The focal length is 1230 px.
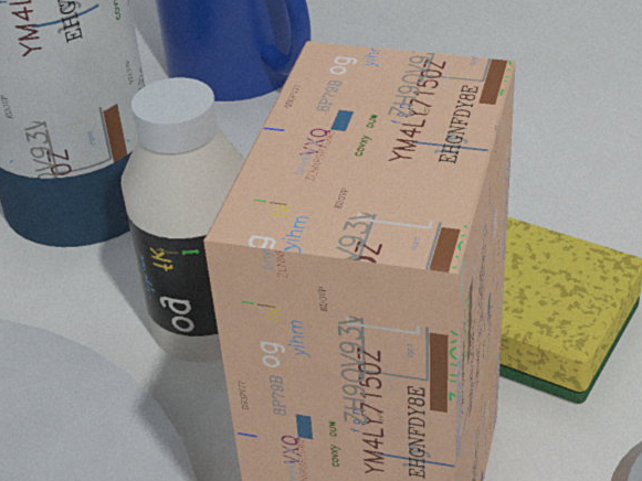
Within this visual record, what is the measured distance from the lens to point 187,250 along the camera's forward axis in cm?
46.6

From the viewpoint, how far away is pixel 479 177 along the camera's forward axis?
325 millimetres

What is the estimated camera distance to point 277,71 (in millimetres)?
629

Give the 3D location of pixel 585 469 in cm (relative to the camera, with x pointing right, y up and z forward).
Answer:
(9.7, -8.5, 45.1)

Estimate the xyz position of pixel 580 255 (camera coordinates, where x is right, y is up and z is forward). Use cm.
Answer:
(10.6, -0.6, 50.2)

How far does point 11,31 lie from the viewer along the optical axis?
19.39 inches

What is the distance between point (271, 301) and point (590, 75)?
378 millimetres

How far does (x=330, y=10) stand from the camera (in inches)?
28.21

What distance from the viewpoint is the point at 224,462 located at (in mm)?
464

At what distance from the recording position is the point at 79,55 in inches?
19.95

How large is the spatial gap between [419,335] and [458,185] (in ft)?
0.135

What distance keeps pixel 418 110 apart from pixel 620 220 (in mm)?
236

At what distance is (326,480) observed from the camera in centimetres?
36.4

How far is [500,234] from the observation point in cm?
38.9

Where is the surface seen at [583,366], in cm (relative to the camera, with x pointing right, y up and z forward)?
(9.9, -4.8, 46.0)

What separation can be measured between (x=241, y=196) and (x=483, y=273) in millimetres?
77

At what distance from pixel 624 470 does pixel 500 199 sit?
0.113m
